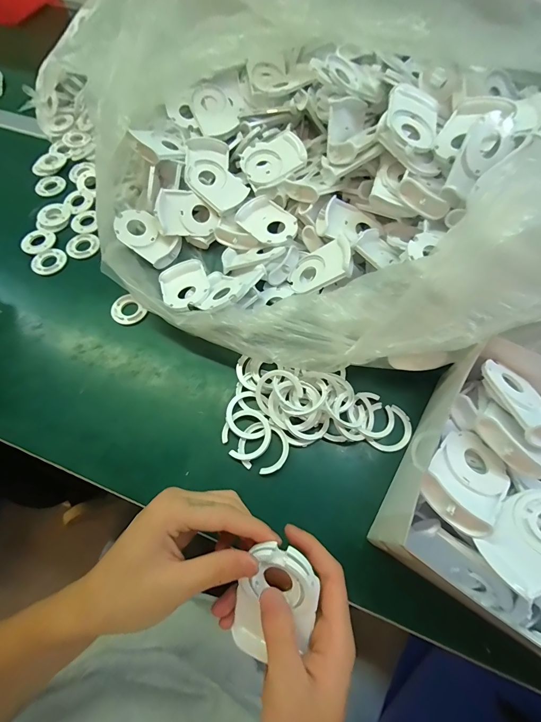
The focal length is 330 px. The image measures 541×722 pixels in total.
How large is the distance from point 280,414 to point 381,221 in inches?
10.98

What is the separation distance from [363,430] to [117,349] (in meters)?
0.296

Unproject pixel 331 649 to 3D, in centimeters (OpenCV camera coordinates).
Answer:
(3.9, 18.4, 20.8)

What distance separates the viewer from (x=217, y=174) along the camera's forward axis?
44.6 centimetres

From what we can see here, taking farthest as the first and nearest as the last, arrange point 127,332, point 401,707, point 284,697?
point 401,707 > point 127,332 > point 284,697

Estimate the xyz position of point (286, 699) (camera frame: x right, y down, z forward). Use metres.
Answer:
(0.010, 0.201, 0.193)

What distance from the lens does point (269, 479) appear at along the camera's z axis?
1.056ft

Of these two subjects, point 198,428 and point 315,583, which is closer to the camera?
point 315,583

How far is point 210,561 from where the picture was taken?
0.213m

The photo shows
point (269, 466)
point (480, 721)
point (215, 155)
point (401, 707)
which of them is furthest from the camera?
point (401, 707)

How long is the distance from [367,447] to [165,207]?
384 millimetres

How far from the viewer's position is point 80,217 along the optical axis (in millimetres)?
481

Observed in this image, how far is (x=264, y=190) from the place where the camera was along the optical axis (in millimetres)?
438

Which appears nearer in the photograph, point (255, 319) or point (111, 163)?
point (255, 319)

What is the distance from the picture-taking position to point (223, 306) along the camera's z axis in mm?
352

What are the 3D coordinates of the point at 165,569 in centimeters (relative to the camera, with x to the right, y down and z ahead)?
(-6.6, 13.1, 20.5)

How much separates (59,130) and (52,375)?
48.2 cm

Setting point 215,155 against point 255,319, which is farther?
point 215,155

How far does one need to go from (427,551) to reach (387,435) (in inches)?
4.36

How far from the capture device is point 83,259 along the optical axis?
44.9 centimetres

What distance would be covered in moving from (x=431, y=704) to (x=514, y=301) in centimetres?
82.0

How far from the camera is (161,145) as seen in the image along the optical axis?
1.509 feet

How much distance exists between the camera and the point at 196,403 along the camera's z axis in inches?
14.19
